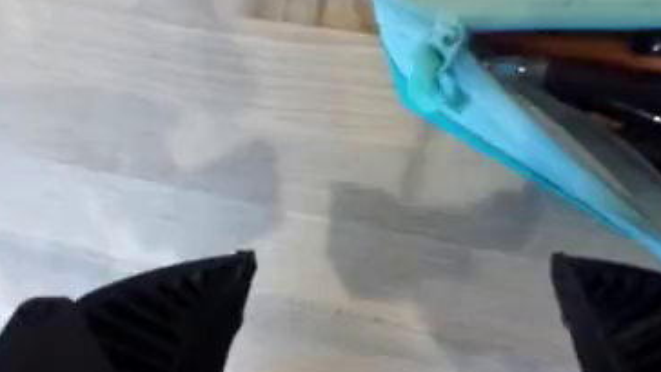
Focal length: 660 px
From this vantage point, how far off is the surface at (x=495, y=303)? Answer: About 12.2 in
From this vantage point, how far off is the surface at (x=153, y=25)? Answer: About 14.0 in
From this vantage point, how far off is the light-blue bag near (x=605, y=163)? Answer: About 8.2 in
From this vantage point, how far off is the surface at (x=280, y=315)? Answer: About 13.8 in
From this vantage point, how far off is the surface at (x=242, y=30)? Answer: About 13.4 in
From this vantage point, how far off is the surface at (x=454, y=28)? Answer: About 8.3 in
